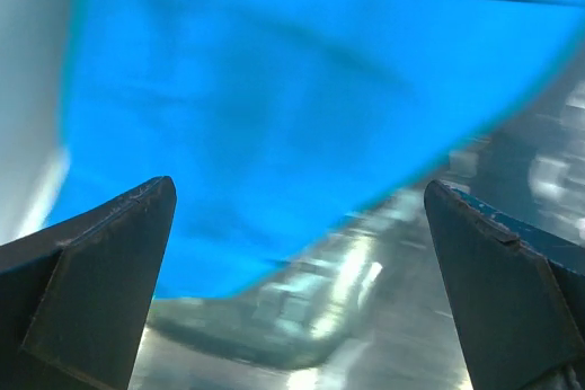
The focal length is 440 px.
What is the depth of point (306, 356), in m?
0.248
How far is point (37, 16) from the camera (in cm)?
22.7
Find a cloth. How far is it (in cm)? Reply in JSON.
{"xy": [351, 24], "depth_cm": 19.8}
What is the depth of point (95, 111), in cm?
20.3
